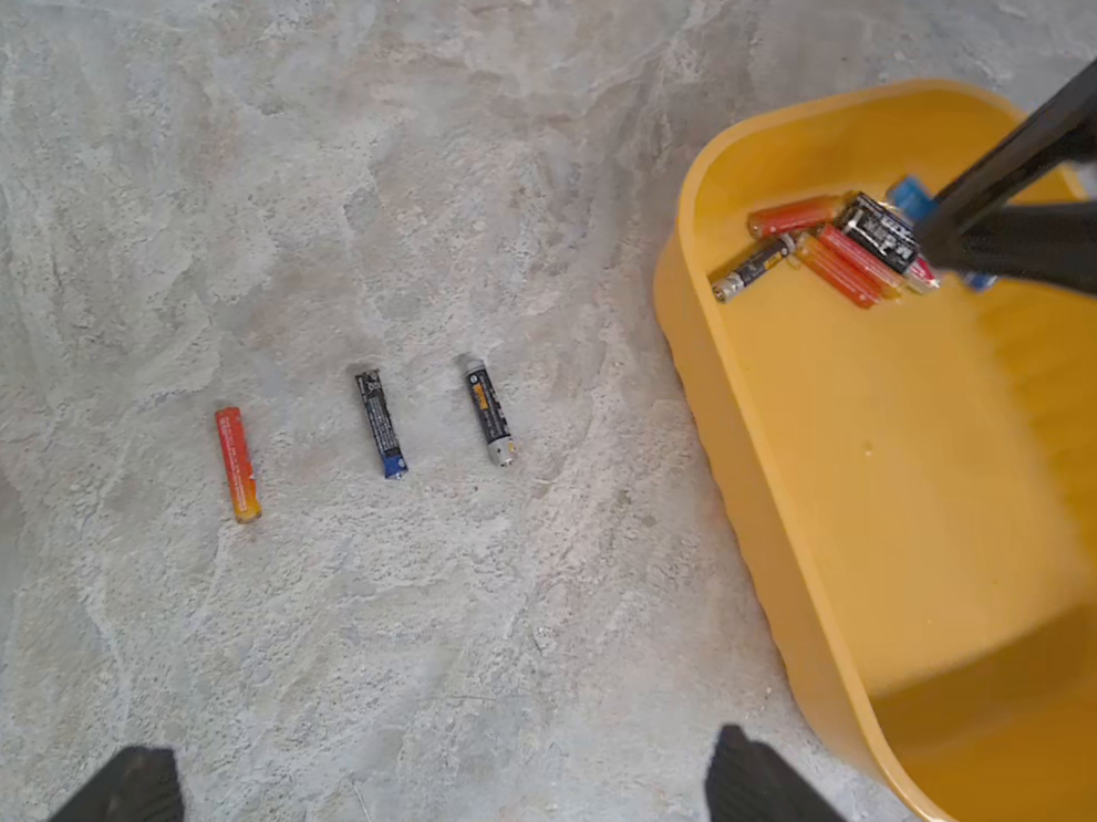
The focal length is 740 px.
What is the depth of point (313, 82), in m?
0.346
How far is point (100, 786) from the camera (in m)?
0.081
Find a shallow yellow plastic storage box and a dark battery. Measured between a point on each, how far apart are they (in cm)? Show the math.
Shallow yellow plastic storage box: pixel (1022, 574), depth ≈ 30.3 cm
Dark battery: pixel (364, 381), depth ≈ 29.8 cm
Gap in the image plane ≈ 27.8 cm
Depth gap = 30.3 - 29.8 = 0.5 cm
Distance = √(gap in the image plane² + depth gap²) = √(27.8² + 0.5²) = 27.8 cm
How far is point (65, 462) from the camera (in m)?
0.288
